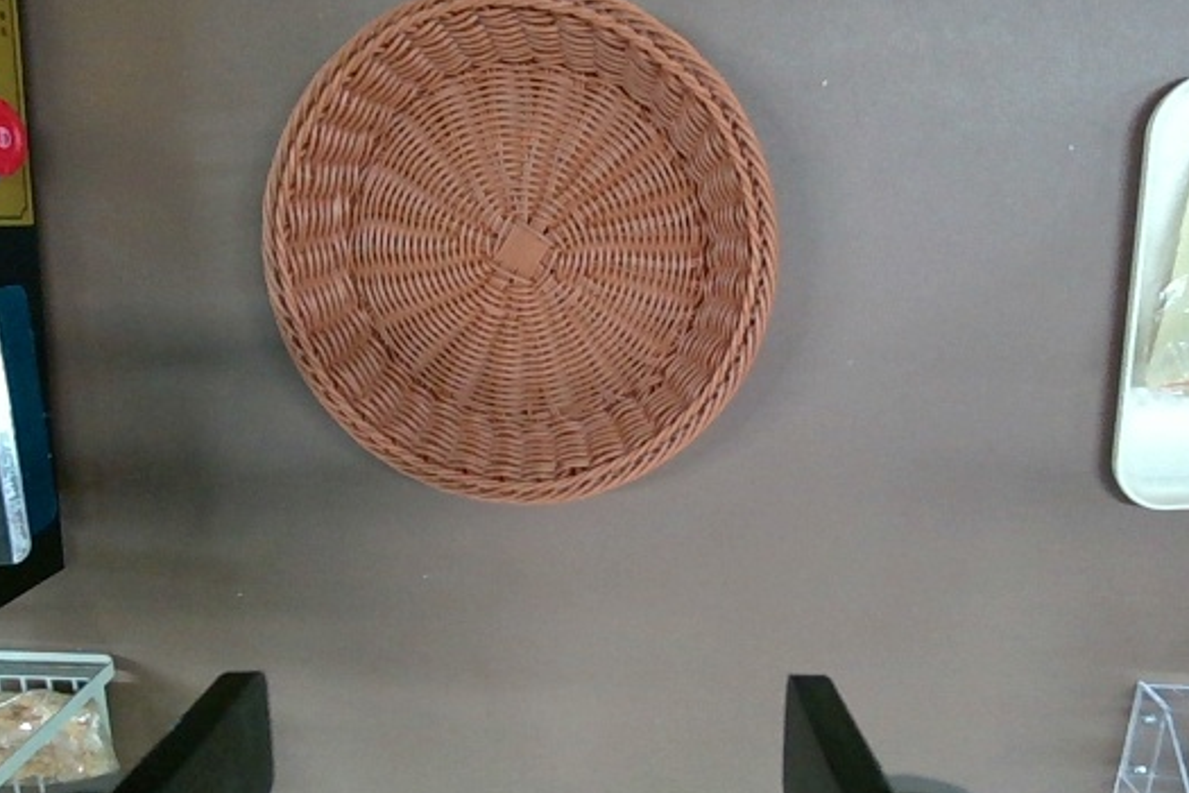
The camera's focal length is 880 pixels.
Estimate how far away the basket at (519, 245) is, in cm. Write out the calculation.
Real span ≈ 29.1 cm
Edge pixels: (263, 241), (775, 241)
Span in pixels = 775 - 263 = 512 px
Depth = focal length × real span / span in pixels = 880 × 29.1 / 512 = 50.0 cm
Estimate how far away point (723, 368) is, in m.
0.50
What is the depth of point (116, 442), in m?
0.59
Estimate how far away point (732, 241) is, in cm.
50.3
